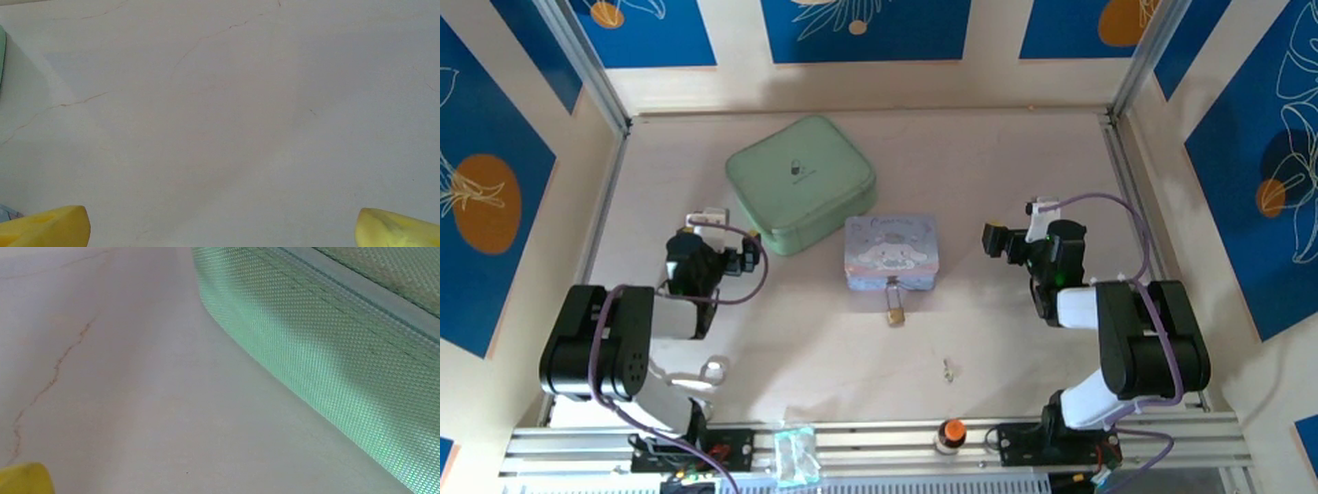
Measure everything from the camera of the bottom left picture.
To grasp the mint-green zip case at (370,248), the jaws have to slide right.
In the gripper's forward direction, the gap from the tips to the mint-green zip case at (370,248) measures 4.5 cm.
